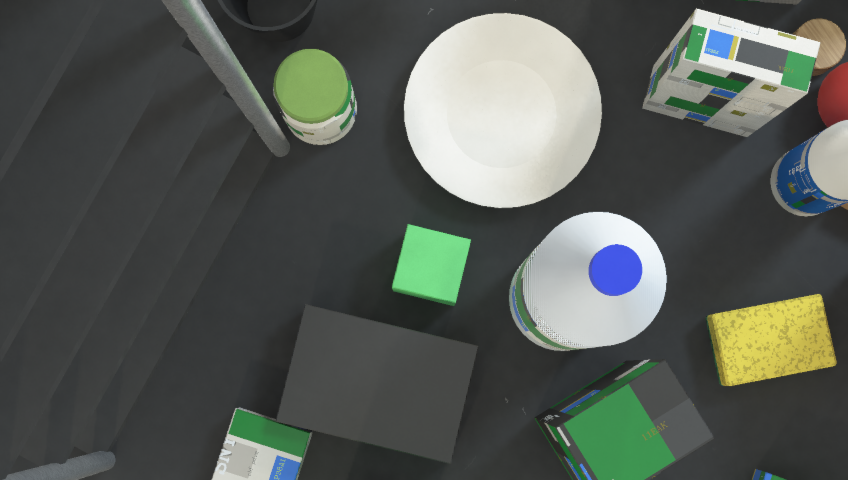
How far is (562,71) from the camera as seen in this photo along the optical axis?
3.479 feet

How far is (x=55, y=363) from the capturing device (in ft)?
2.551

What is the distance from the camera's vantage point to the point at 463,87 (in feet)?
3.501

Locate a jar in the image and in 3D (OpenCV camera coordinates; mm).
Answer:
(315, 96), at (-84, -111, 971)

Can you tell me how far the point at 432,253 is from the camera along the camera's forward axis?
1.004m

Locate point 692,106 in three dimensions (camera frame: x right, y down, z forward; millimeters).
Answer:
(217, -108, 1017)

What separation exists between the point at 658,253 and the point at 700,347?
25.6cm

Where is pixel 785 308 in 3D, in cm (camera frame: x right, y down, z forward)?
(29.4, 5.6, 102.3)

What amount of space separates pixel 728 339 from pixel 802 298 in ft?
0.229

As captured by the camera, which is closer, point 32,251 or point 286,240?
point 32,251

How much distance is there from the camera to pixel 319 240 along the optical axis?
1.058 metres

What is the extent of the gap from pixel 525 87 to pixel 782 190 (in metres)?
0.229

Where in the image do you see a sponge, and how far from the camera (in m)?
(770, 340), 1.021 m

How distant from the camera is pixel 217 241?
3.433ft

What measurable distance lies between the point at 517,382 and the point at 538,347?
0.112 feet

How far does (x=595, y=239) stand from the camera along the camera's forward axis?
78.4cm

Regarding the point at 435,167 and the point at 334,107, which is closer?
the point at 334,107

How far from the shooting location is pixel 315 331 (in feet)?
3.310

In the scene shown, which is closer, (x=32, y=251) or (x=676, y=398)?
(x=32, y=251)
